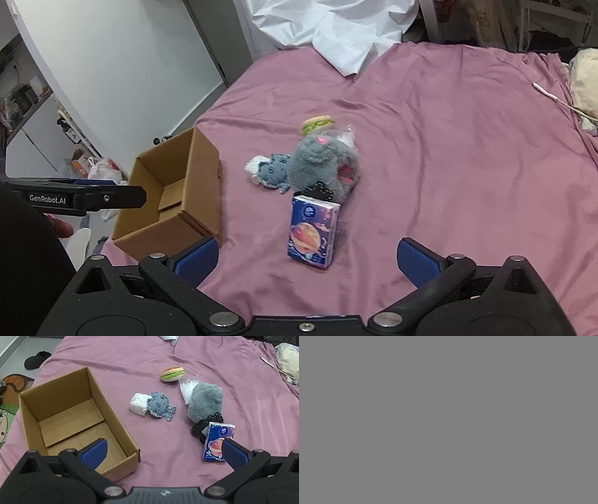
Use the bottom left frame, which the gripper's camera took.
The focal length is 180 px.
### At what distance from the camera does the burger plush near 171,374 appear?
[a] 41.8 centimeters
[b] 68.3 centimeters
a

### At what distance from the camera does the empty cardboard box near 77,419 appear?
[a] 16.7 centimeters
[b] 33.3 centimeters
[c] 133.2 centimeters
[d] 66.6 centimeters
b

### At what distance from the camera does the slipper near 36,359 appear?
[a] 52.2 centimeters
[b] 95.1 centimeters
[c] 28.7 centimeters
b

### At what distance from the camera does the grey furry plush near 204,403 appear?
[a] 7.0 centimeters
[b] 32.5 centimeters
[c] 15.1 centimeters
b

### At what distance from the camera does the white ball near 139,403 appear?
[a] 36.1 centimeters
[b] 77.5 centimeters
a

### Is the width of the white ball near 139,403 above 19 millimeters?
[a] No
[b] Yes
b

